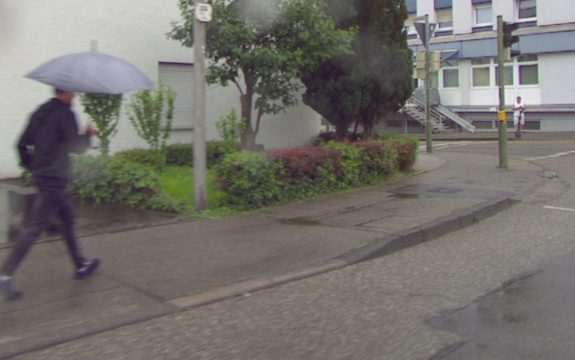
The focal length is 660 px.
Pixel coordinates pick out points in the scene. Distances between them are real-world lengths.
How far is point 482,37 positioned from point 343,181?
30070mm

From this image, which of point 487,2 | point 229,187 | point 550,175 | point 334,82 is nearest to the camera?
point 229,187

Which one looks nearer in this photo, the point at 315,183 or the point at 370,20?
the point at 315,183

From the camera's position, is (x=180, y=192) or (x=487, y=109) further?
(x=487, y=109)

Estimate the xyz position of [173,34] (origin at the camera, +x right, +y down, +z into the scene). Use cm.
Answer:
(-187, -231, 1074)

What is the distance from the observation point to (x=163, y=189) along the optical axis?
29.7ft

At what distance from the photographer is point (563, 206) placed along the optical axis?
32.1 ft

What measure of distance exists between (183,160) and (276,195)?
11.6 feet

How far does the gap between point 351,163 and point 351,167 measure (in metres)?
0.13

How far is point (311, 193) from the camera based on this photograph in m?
9.69

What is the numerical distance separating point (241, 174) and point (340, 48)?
3.95 meters

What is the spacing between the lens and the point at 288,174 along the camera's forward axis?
9545 millimetres

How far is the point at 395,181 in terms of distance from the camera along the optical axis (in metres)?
12.1

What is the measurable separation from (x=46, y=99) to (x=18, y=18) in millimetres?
6712

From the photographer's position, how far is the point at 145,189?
8.04 metres

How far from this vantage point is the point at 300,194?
951cm

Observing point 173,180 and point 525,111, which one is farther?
point 525,111

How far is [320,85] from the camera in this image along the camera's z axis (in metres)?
13.7

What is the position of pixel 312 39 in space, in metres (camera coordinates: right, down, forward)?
(0.42, -2.27, 11.31)

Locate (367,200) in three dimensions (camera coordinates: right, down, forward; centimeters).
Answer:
(100, 24, 921)

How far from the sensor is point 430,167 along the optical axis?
13.9 m

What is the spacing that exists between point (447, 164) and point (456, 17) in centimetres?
2637

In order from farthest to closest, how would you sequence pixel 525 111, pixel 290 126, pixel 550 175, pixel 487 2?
pixel 487 2 > pixel 525 111 > pixel 290 126 > pixel 550 175
